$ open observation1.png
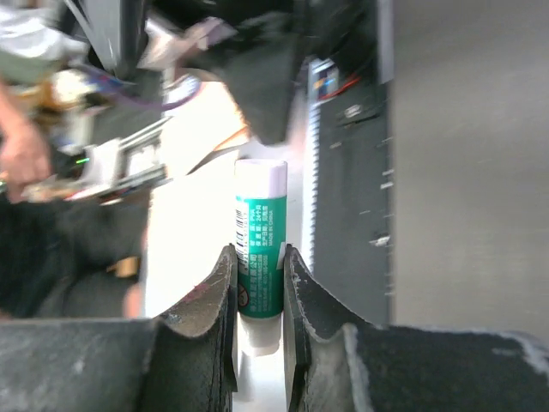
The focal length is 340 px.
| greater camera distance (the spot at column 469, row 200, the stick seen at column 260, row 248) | The spot at column 469, row 200. |
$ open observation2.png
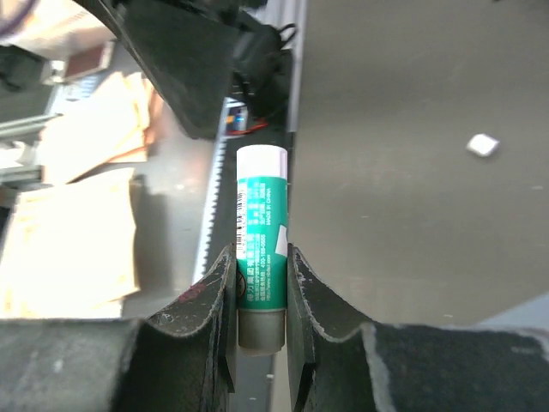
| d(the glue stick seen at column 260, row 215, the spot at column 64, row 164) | 25.5in. |
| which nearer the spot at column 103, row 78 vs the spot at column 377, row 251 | The spot at column 377, row 251. |
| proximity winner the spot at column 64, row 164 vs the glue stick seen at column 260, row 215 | The glue stick seen at column 260, row 215. |
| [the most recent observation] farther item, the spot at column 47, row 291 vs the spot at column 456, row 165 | The spot at column 47, row 291. |
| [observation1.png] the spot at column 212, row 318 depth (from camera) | 2.9in. |
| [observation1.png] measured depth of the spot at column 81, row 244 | 33.3in. |
